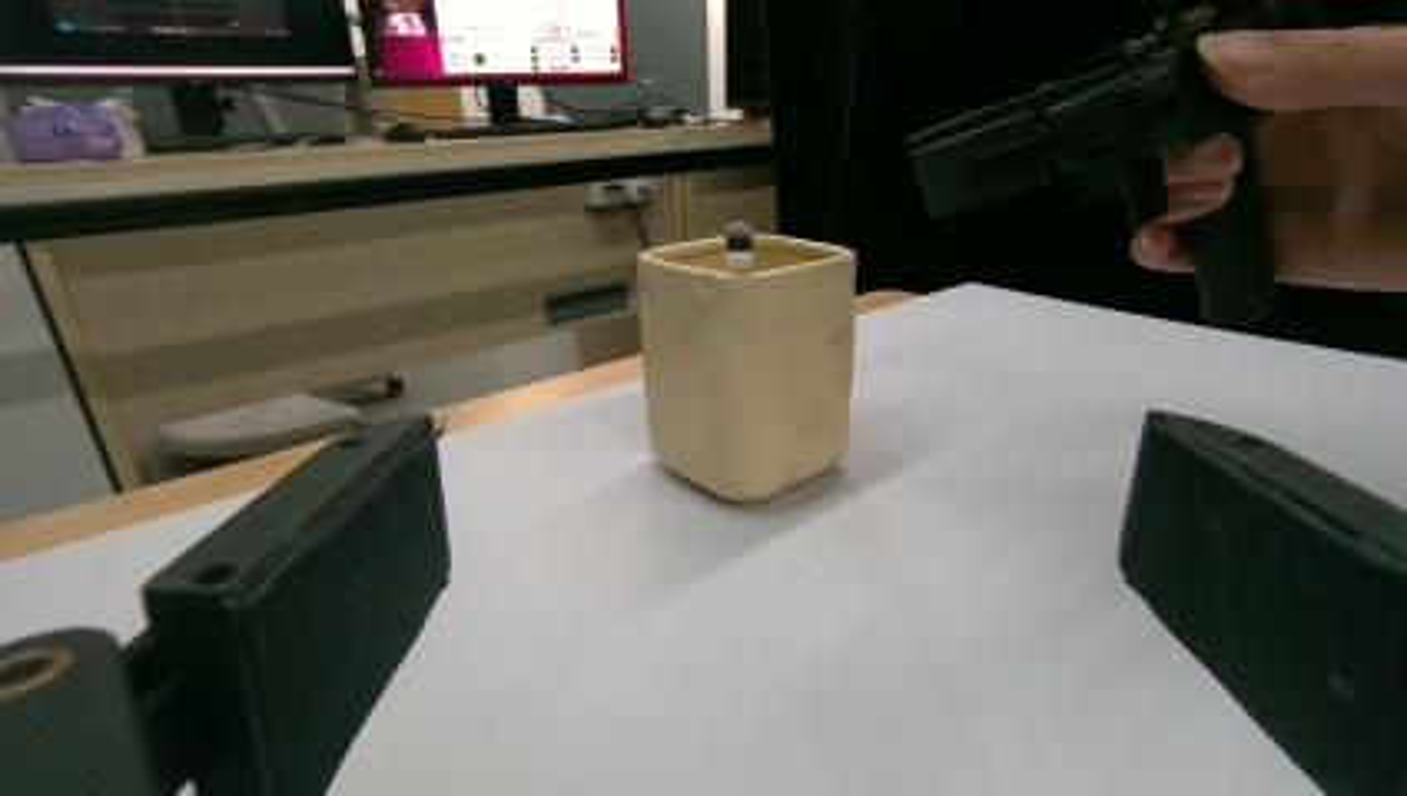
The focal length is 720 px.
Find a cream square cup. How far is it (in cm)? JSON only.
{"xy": [744, 333], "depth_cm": 29.4}
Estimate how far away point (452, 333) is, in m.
1.49
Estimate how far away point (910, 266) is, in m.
1.32
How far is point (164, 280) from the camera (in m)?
1.15
